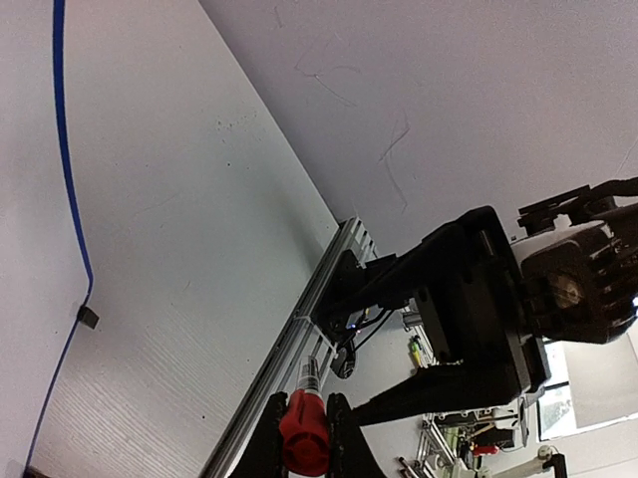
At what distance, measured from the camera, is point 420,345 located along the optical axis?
851mm

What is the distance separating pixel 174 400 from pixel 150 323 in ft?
0.288

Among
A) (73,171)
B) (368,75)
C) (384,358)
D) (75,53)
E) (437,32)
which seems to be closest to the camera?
(73,171)

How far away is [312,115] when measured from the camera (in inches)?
25.45

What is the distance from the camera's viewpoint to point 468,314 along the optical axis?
15.7 centimetres

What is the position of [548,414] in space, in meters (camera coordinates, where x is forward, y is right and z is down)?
(3.660, 3.520, 2.690)

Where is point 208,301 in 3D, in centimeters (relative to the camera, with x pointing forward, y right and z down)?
(39.4, -12.4, 8.3)

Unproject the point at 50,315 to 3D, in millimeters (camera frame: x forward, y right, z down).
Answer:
(237, -234, 74)

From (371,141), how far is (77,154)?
0.510 meters

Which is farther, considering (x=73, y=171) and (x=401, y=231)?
(x=401, y=231)

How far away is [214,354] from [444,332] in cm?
29.0

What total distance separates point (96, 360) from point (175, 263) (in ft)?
0.487

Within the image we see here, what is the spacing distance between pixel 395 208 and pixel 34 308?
643 mm

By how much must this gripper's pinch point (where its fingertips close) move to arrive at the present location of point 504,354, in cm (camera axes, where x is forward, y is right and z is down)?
(4.0, 9.0, 0.5)

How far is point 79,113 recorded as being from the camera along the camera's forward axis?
311 millimetres

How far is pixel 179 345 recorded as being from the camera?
341 mm

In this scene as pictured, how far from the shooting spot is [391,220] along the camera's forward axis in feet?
2.345

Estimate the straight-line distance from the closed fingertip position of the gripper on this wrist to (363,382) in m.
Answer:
0.564

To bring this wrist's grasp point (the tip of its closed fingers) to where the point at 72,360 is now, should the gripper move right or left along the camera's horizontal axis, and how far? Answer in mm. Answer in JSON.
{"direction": "left", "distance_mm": 216}

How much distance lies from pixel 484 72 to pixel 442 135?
0.147 metres

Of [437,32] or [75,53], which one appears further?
[437,32]

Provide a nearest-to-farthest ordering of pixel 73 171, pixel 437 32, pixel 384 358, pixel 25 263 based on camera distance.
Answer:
1. pixel 25 263
2. pixel 73 171
3. pixel 437 32
4. pixel 384 358

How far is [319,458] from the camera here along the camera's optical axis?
6.2 cm

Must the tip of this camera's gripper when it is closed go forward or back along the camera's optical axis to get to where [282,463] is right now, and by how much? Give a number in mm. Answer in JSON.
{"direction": "back", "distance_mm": 34}

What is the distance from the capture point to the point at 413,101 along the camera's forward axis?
1.873 feet

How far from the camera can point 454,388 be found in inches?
5.66

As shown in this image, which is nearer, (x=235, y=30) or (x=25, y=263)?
(x=25, y=263)
